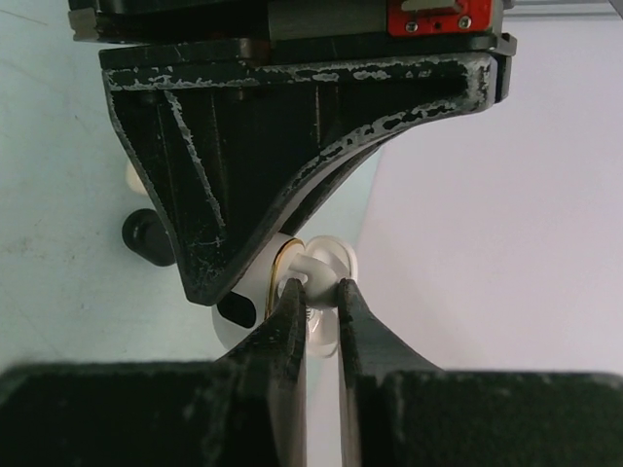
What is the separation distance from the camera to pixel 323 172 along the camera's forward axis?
0.354ft

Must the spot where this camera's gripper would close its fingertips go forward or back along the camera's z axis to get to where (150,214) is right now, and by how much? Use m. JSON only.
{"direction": "forward", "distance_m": 0.213}

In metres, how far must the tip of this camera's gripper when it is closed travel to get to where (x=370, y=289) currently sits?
0.665

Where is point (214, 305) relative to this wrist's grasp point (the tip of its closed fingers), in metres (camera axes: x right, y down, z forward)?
(-0.041, 0.010, 0.012)

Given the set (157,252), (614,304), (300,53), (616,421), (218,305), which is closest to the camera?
(616,421)

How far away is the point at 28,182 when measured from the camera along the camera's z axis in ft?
0.950

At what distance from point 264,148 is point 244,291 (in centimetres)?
5.7

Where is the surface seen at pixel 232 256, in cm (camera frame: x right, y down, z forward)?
(-2.5, 0.7, 13.6)

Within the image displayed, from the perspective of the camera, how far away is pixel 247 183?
0.121 meters

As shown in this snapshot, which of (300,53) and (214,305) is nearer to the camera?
(300,53)

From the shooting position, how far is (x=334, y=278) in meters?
0.138

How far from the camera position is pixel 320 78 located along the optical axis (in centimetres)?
8.8

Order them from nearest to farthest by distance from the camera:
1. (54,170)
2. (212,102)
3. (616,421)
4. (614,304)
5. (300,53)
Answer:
(616,421) < (300,53) < (212,102) < (54,170) < (614,304)

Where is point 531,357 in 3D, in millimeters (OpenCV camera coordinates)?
(354, 200, 660)

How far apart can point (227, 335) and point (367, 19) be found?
4.89 inches

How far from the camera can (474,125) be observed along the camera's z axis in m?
0.779

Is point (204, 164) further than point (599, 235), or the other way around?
point (599, 235)

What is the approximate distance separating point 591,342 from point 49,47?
2.492ft

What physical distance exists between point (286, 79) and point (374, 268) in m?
0.732

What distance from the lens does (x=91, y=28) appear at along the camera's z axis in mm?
101

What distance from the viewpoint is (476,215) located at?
0.744 m

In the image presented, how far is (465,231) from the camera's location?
29.42 inches

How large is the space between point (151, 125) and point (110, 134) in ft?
0.793

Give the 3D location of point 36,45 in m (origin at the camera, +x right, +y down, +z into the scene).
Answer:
(-0.179, -0.123, 0.277)

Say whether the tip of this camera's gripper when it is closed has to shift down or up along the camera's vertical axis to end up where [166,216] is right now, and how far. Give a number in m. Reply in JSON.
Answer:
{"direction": "up", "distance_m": 0.024}

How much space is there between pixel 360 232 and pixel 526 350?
0.359 metres

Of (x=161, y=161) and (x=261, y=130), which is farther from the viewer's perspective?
(x=161, y=161)
